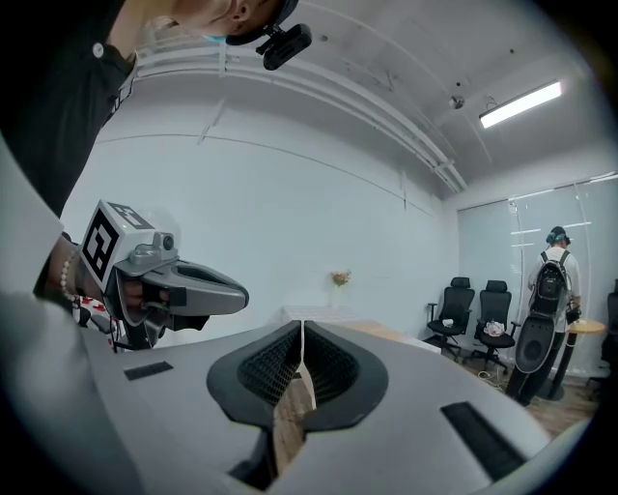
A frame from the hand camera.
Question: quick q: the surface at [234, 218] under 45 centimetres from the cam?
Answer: no

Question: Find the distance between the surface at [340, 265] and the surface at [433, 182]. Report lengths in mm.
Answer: about 2597 millimetres

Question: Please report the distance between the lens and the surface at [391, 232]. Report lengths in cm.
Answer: about 159.3 centimetres

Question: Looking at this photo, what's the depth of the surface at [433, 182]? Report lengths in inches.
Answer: about 83.2 inches

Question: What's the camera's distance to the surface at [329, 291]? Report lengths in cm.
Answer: about 129.4 centimetres

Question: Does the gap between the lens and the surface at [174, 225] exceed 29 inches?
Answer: yes

